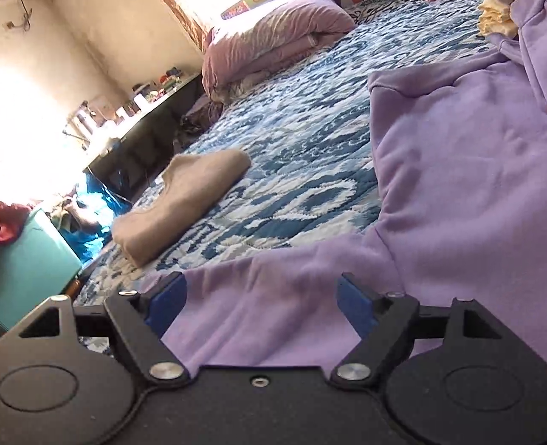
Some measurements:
From where the picture was taken, the purple sweatshirt at <472, 186> is about 20 centimetres away.
The folded beige garment at <183, 203> is at a depth of 46 centimetres.
The real-world distance between the purple sweatshirt at <472, 186> and the folded beige garment at <183, 203> is approximately 39 centimetres.
